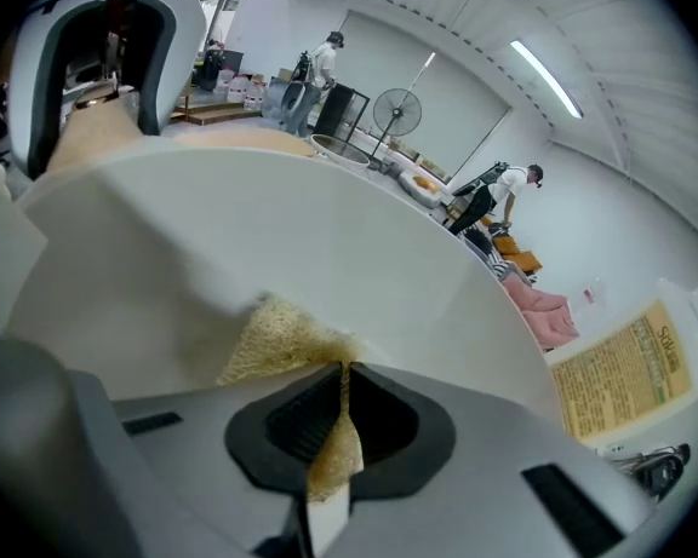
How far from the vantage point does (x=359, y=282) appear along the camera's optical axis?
0.126 meters

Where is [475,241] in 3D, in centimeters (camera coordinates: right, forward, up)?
(208.8, 263.1, 61.4)

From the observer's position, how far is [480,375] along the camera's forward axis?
0.385ft

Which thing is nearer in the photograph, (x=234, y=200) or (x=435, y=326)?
(x=234, y=200)

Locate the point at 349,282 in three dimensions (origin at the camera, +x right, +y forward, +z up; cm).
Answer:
(0.0, 12.4, -0.2)

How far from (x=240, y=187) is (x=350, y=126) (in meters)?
3.962

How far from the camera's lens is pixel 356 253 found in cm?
11.9

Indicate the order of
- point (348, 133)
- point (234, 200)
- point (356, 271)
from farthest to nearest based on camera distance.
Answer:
point (348, 133) > point (356, 271) > point (234, 200)

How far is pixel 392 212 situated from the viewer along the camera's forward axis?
11.2 cm

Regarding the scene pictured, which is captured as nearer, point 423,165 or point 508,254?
point 508,254

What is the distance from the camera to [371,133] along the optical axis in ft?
9.919

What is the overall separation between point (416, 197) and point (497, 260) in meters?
1.742

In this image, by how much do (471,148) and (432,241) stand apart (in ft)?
14.760

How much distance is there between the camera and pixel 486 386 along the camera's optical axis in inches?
4.42

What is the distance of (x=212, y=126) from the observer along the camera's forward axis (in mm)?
1852

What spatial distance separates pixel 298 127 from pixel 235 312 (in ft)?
12.462

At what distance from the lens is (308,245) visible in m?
0.108

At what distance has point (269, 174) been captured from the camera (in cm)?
8.1

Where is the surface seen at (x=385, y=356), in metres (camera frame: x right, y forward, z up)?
(0.031, 0.144, -0.065)

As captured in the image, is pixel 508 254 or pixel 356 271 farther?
pixel 508 254

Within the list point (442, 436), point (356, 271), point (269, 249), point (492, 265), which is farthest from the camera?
point (492, 265)

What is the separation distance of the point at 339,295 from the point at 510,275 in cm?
207.9
